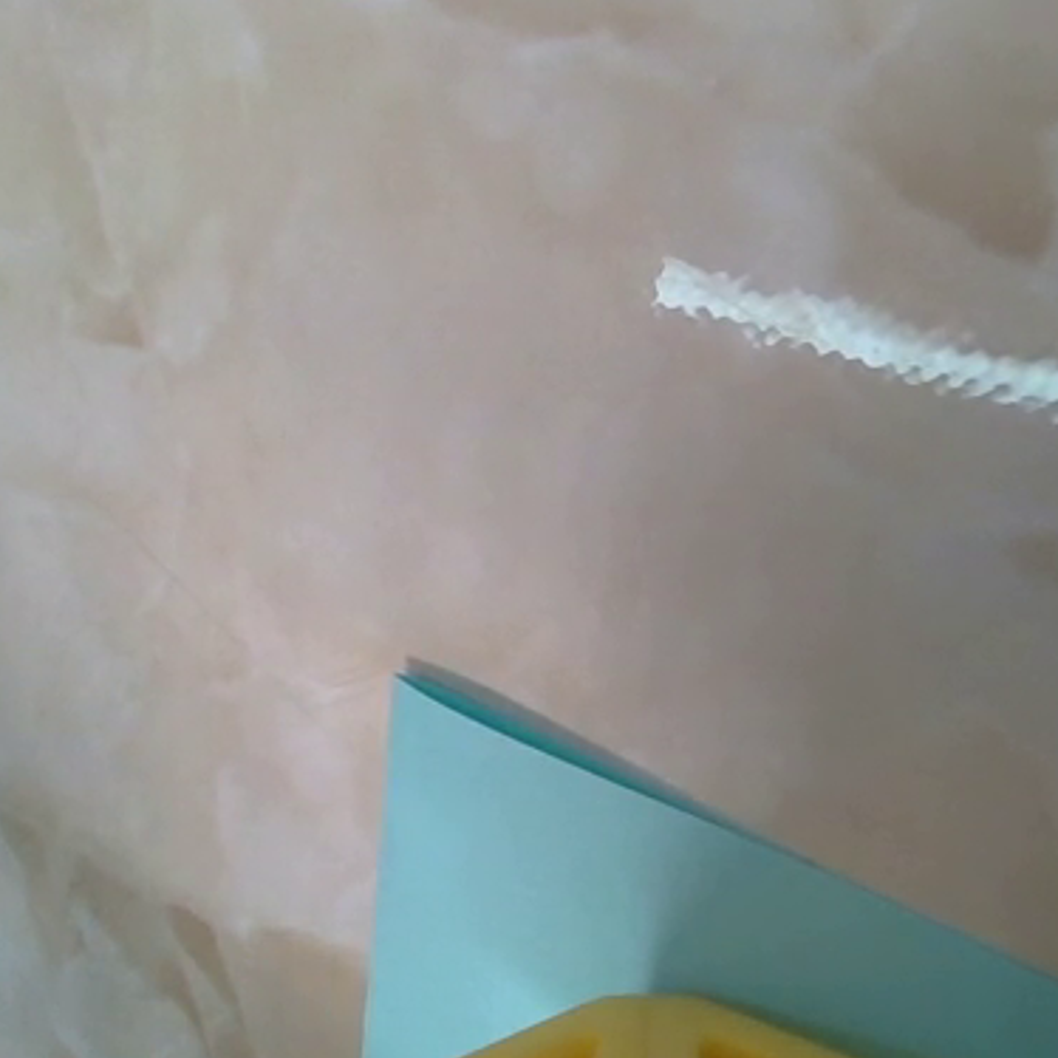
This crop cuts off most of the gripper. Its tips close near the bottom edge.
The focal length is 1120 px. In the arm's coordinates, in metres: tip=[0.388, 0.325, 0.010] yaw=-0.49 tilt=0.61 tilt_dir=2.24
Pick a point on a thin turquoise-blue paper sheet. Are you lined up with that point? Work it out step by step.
Thin turquoise-blue paper sheet: pixel (550, 881)
Going straight down, the gripper lands at: (661, 1047)
Offset right in the image ≈ -0.011 m
Offset up in the image ≈ 0.014 m
Image right, in the arm's axes = (cos(yaw), sin(yaw)) = (cos(-0.49), sin(-0.49)) = (0.882, -0.471)
Image up, in the arm's axes = (-sin(yaw), cos(yaw)) = (0.471, 0.882)
Move = offset right × image right + offset up × image up = -0.011 × (0.882, -0.471) + 0.014 × (0.471, 0.882) = (-0.003, 0.018) m
New position = tip + move = (0.388, 0.325) + (-0.003, 0.018) = (0.385, 0.343) m
Distance to move = √((-0.003)² + 0.018²) = 0.018 m
Lined up (within 0.02 m)? 0.018 < 0.02, so yes
